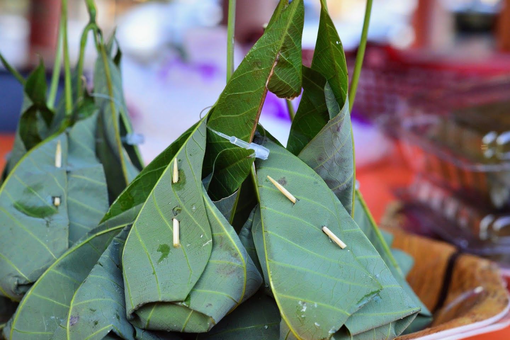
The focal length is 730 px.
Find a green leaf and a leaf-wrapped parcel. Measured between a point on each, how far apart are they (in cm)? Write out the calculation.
Green leaf: pixel (312, 114), depth ≈ 48.9 cm
Leaf-wrapped parcel: pixel (198, 254), depth ≈ 43.2 cm
Offset in the image plane ≈ 11.3 cm
Depth offset = 48.9 − 43.2 = 5.7 cm
Distance = √(offset in the image plane² + depth offset²) = √(11.3² + 5.7²) = 12.7 cm
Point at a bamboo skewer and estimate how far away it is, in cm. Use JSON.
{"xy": [58, 165], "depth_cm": 53.5}
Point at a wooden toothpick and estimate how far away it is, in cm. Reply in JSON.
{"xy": [283, 190], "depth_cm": 44.6}
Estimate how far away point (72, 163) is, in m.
0.544
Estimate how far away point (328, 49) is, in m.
0.467
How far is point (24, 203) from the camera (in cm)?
51.0
